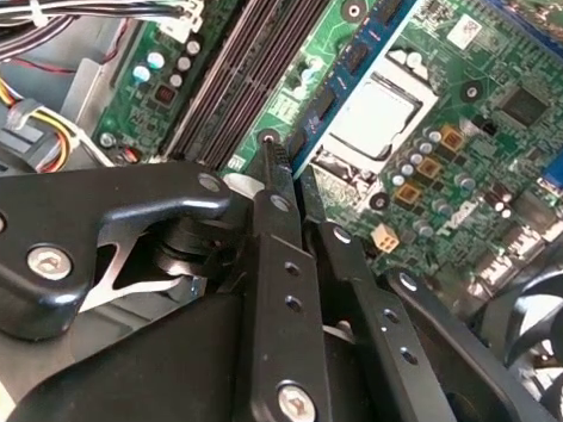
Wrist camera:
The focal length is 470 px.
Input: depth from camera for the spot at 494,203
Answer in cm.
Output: 27.3
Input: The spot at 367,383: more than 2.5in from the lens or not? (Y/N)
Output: Y
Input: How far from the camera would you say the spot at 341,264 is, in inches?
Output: 4.6
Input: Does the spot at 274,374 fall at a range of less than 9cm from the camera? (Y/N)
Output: Y
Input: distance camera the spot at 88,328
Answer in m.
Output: 0.288
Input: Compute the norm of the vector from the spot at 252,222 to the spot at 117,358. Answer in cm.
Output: 5.4
